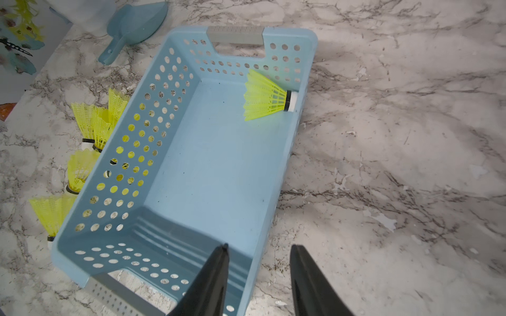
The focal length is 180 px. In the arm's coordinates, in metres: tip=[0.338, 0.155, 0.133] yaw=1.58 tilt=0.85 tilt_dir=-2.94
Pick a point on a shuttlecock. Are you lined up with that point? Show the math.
Shuttlecock: pixel (79, 165)
Where the gripper would land, going straight down: (278, 242)
Offset right in the picture ≈ -0.289 m
Offset up in the picture ≈ 0.097 m
Picture right, in the arm's axes = (cos(yaw), sin(yaw)) = (cos(1.58), sin(1.58)) = (-0.009, 1.000)
Picture up, in the arm's axes = (-sin(yaw), cos(yaw)) = (-1.000, -0.009)
Move = offset right × picture right + offset up × picture up = -0.289 × (-0.009, 1.000) + 0.097 × (-1.000, -0.009) = (-0.094, -0.290) m
Target = tip + move = (0.338, 0.155) + (-0.094, -0.290) = (0.244, -0.135) m
Distance to move = √((-0.094)² + (-0.290)²) = 0.305 m
Lined up (within 0.02 m)? 0.305 ≥ 0.02, so no
